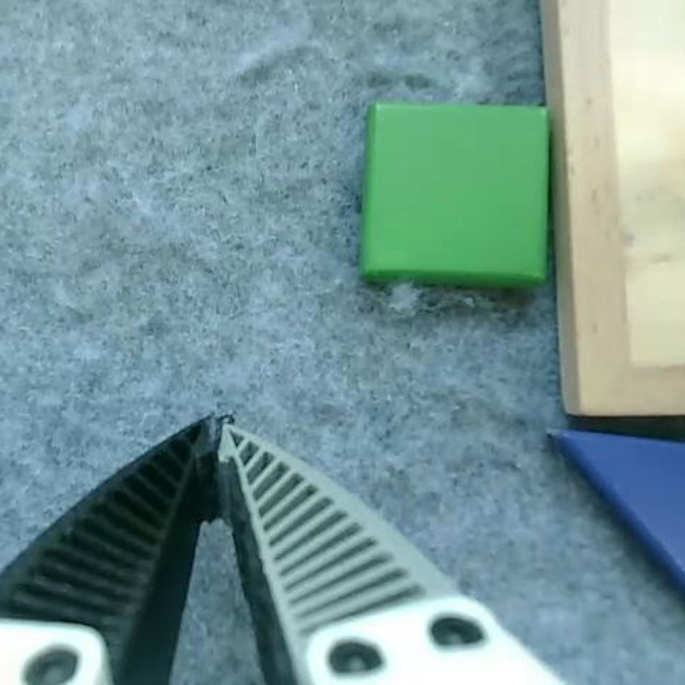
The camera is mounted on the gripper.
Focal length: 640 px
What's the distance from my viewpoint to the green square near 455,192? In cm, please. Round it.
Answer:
12 centimeters
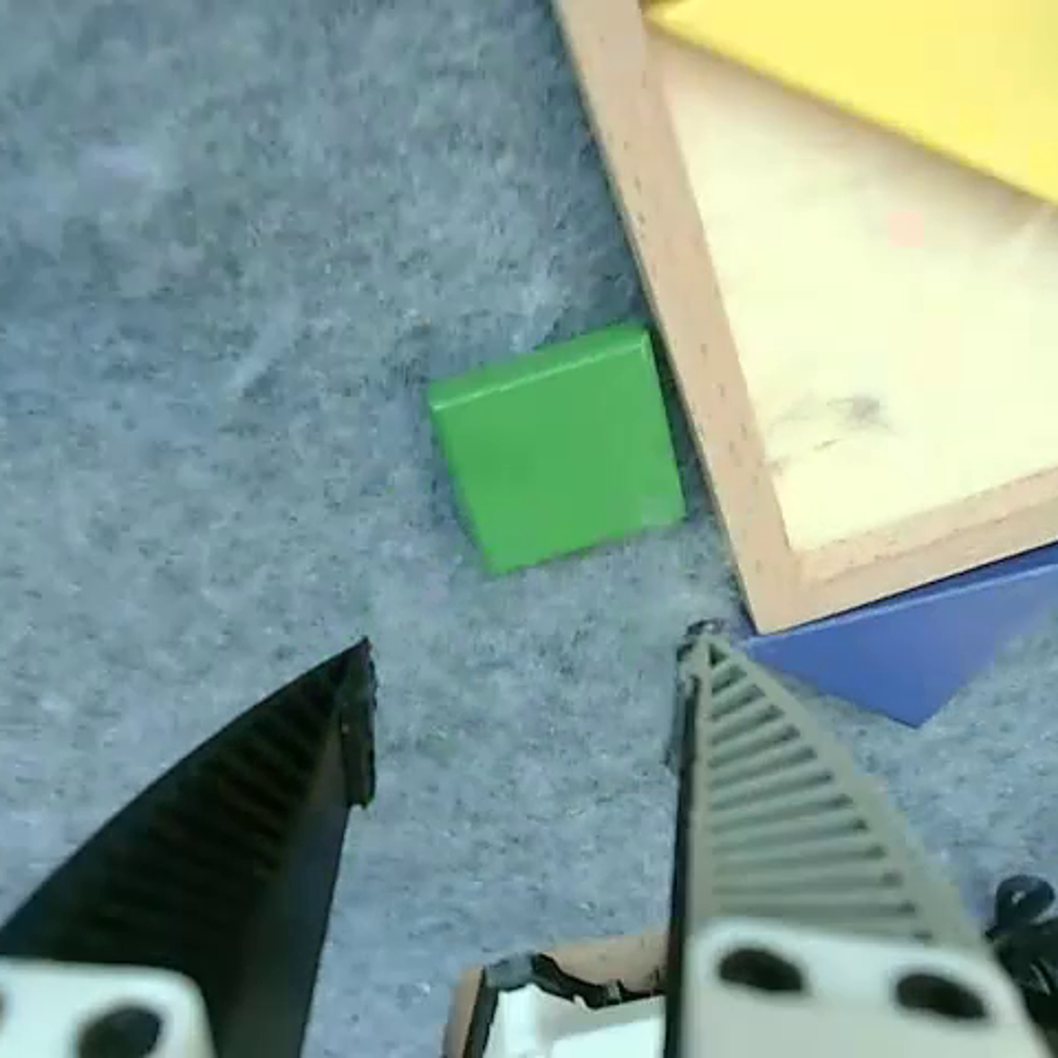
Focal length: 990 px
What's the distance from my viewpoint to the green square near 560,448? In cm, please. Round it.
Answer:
16 centimeters
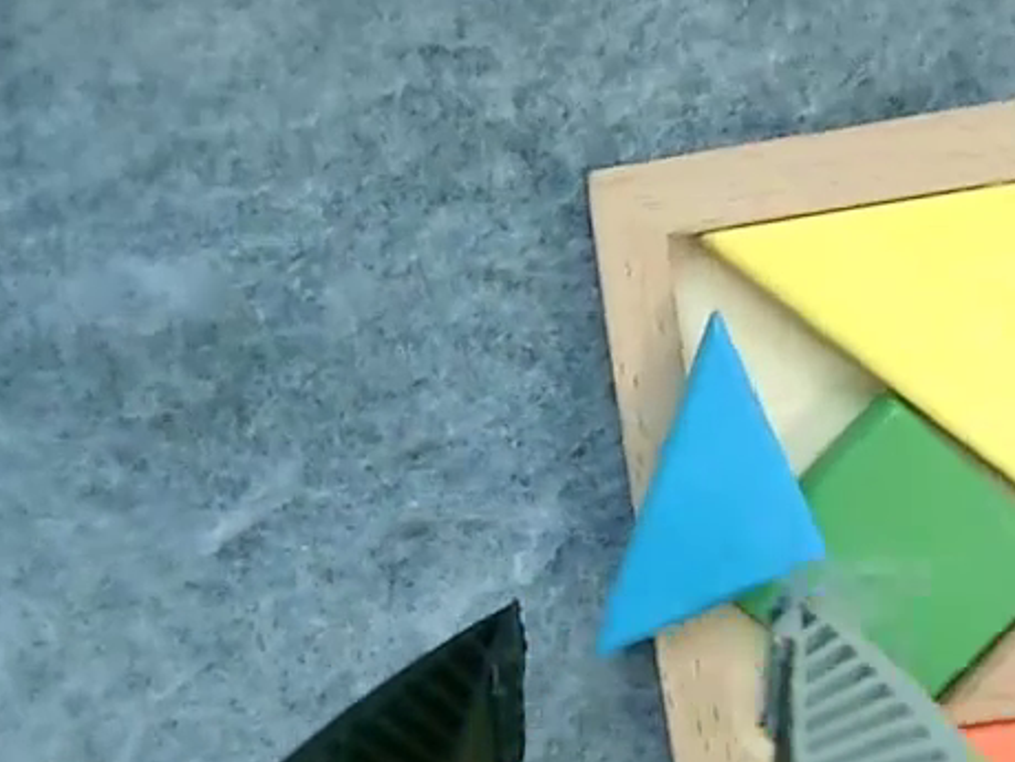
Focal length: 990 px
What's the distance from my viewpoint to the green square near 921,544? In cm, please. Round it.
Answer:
14 centimeters
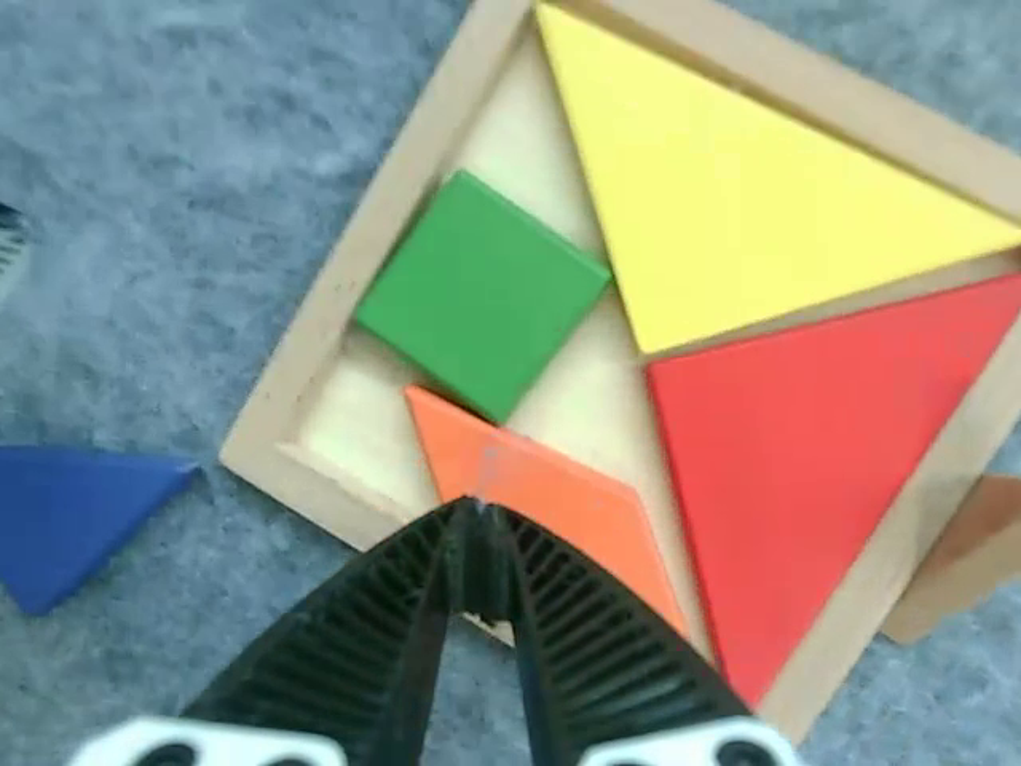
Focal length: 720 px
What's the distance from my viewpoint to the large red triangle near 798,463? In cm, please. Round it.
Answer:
13 centimeters
